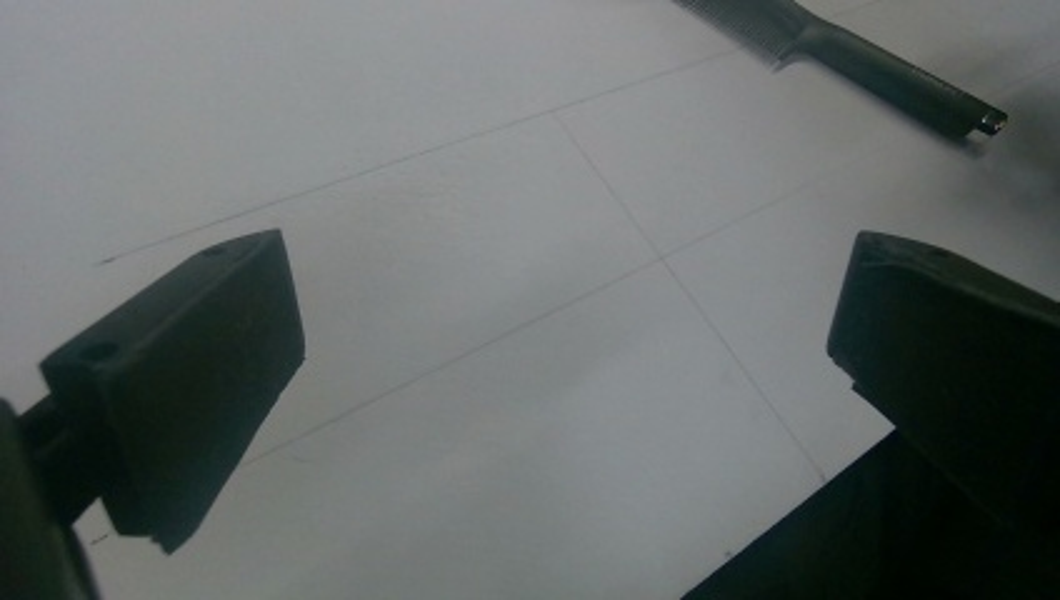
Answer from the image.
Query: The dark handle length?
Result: around 111 mm
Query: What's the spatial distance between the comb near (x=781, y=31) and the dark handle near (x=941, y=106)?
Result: around 94 mm
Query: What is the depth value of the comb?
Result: around 309 mm
